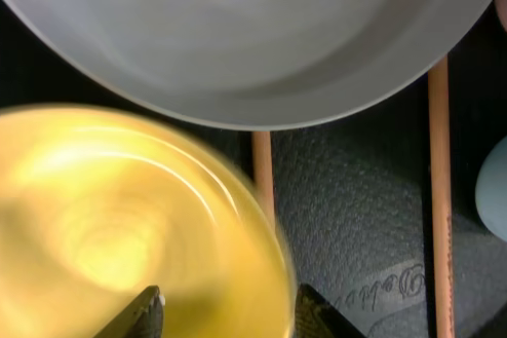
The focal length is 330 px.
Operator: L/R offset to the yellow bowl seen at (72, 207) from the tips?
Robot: left: 2.3 inches
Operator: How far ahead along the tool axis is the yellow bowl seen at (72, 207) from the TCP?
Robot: approx. 1.5 inches
